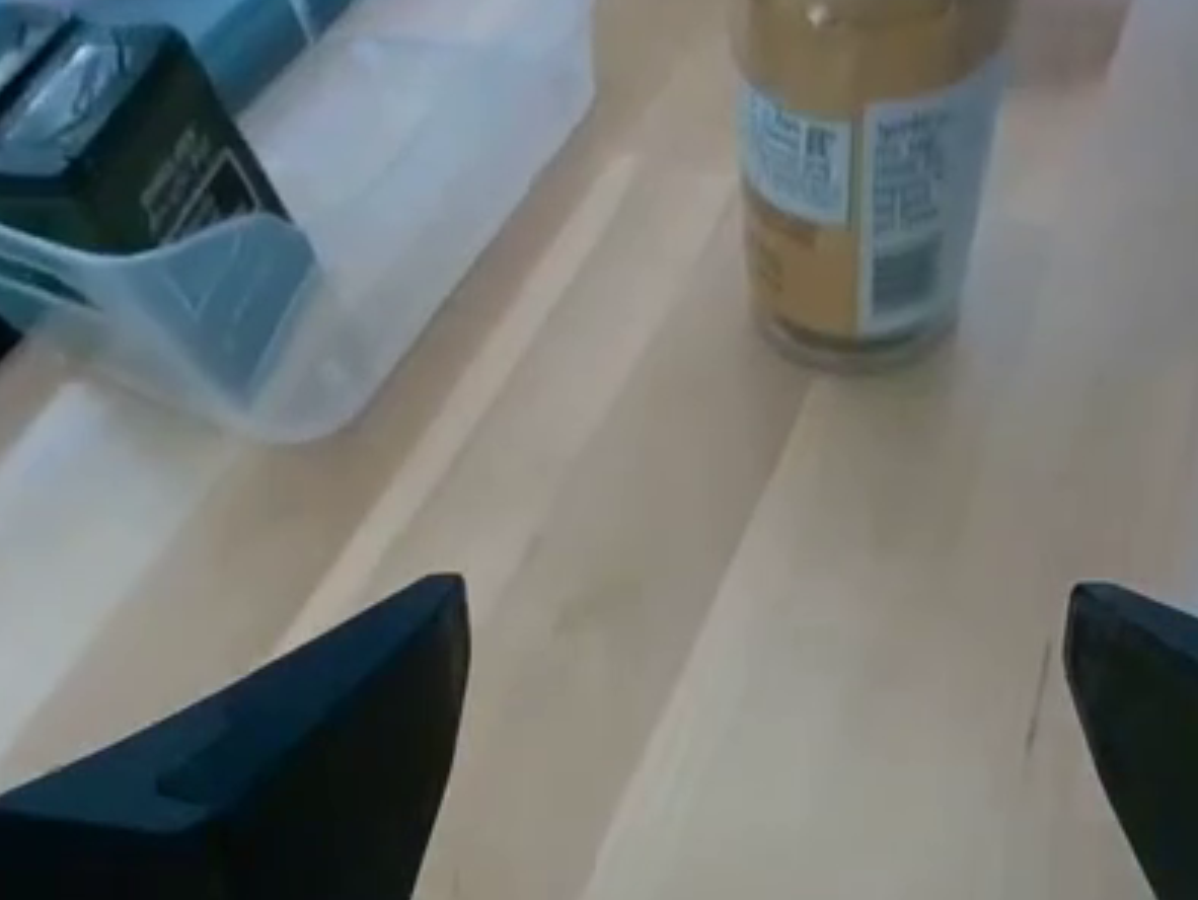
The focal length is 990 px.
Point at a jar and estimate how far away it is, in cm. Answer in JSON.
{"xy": [880, 123], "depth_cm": 19.5}
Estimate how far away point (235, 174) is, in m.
0.270
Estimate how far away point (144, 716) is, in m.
0.235
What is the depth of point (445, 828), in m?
0.212
